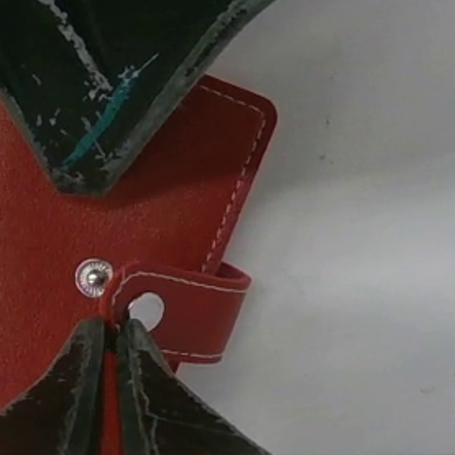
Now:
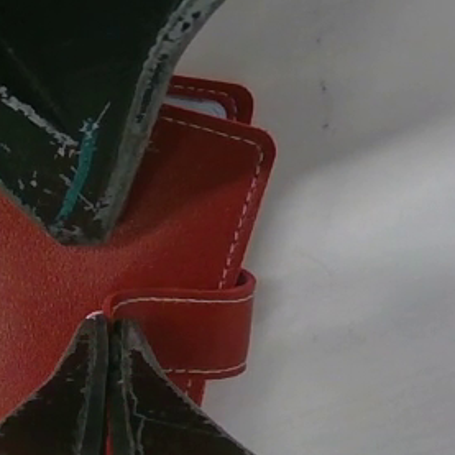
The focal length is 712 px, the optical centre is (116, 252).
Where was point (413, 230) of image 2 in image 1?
[380, 267]
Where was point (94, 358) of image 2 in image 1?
on the gripper
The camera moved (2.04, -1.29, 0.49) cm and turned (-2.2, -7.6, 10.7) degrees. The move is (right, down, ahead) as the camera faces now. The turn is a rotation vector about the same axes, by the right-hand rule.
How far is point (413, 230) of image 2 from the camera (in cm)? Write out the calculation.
In image 1: (380, 267)
Lens distortion: small
Without the rotation = (380, 267) rotated by (2.2, 7.6, -10.7) degrees = (489, 178)
Shift in x = 489 - 413 = 76 px
Pixels from centre = 489 - 116 = 373 px
Depth = (focal length * move right - pixels from centre * move ahead) / shift = (712 * 2.04 - 373 * 0.49) / 76 = (1452.48 - 182.77) / 76 = 1269.71 / 76 = 16.7 cm
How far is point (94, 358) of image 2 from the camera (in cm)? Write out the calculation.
In image 1: it moves with the camera, so can't triangulate
Depth: about 11.6 cm
